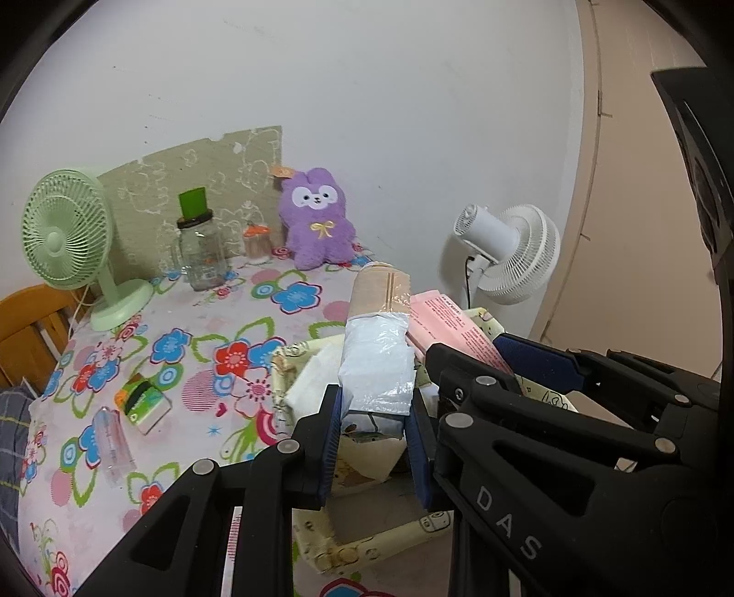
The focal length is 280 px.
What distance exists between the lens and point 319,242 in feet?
1.652

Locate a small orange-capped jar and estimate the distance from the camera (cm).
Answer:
(257,241), 51.8 cm

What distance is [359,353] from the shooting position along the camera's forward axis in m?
0.127

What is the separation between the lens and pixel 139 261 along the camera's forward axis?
0.487 metres

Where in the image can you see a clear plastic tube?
[113,443]

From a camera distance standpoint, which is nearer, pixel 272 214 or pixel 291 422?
pixel 291 422

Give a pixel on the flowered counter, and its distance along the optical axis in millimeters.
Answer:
[184,368], 313 millimeters

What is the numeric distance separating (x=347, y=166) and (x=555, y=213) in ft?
2.742

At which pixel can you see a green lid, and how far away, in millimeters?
(193,204), 385 millimeters

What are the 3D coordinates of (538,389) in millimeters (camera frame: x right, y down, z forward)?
(131, 53, 187)

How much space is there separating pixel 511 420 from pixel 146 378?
41.1cm

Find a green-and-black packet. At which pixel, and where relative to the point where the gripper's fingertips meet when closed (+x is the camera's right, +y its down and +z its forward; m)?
[142, 402], offset (-0.257, 0.057, 0.102)

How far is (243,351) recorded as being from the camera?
34.5 cm

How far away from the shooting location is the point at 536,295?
3.637ft

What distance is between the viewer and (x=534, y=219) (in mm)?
591

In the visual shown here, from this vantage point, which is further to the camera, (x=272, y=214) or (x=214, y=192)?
(x=272, y=214)

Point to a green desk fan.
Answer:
[69, 239]

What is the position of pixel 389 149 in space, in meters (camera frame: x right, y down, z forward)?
(0.046, -0.408, 0.581)

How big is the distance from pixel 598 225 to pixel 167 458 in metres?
1.286

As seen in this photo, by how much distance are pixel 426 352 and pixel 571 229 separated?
114.4 cm

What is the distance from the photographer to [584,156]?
69.0 cm

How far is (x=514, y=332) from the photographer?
1.235 meters

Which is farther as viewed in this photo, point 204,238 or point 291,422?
point 204,238
